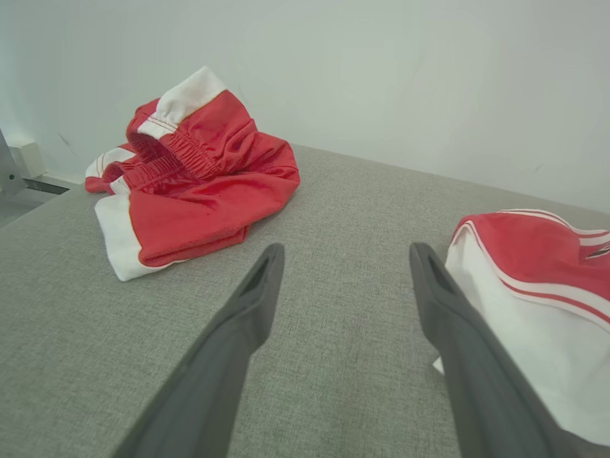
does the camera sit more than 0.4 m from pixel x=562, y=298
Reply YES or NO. NO
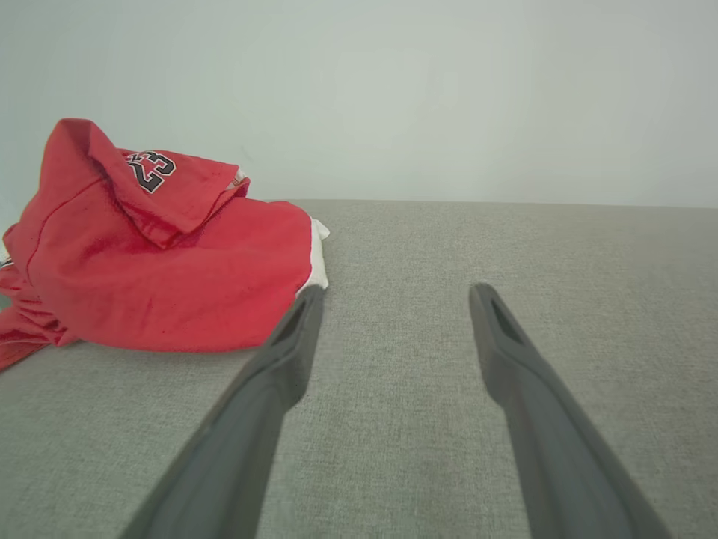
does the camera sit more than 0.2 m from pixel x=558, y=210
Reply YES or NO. YES
